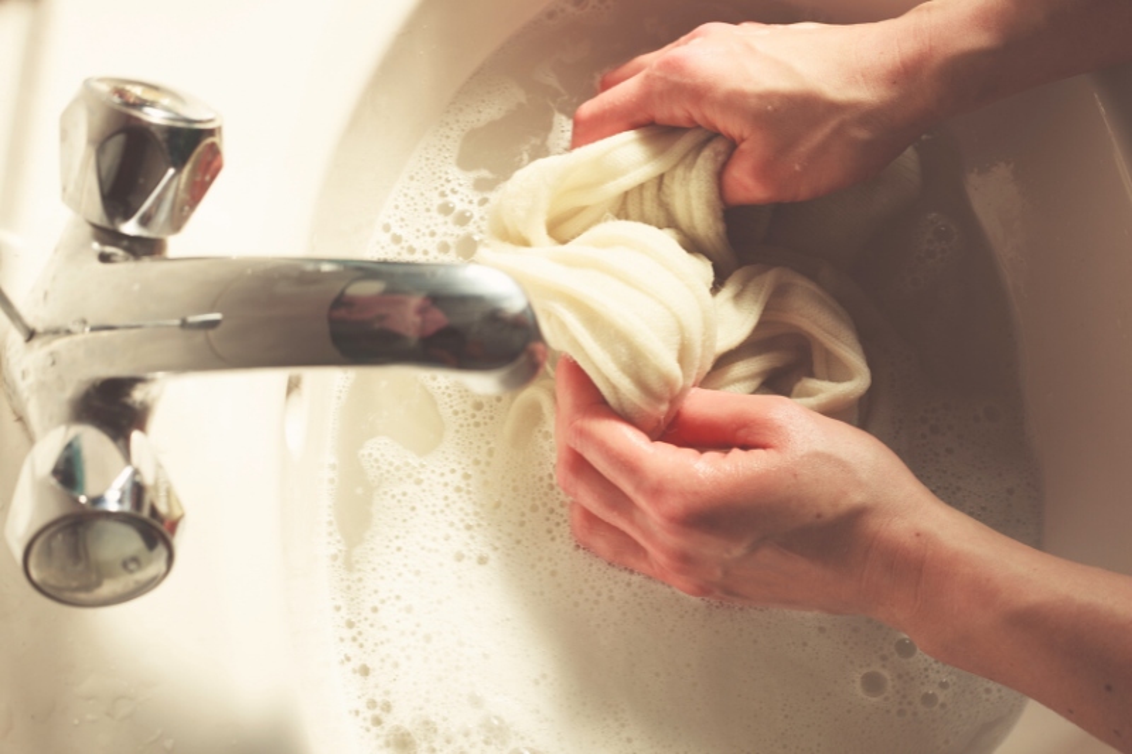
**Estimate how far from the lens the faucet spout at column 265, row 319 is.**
about 0.359 m

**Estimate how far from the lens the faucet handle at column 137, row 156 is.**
about 0.389 m

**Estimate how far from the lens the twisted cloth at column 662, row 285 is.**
about 0.479 m

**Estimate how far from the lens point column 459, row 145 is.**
about 0.573 m

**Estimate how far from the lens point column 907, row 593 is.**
about 0.464 m

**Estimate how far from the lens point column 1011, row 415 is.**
about 0.575 m

